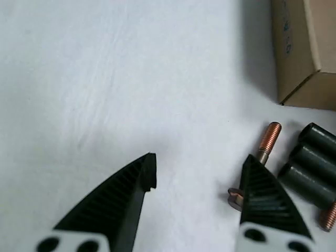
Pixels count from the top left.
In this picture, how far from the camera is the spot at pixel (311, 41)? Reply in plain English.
The camera is separated from the spot at pixel (311, 41) by 6.5 inches.
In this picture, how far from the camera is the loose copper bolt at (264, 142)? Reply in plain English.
The camera is separated from the loose copper bolt at (264, 142) by 7.5 inches.
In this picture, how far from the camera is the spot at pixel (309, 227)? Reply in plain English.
The camera is separated from the spot at pixel (309, 227) by 6.8 inches.
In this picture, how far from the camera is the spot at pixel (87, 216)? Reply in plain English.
The camera is separated from the spot at pixel (87, 216) by 3.4 inches.
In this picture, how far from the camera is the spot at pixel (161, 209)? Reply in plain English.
The camera is separated from the spot at pixel (161, 209) by 6.8 inches.
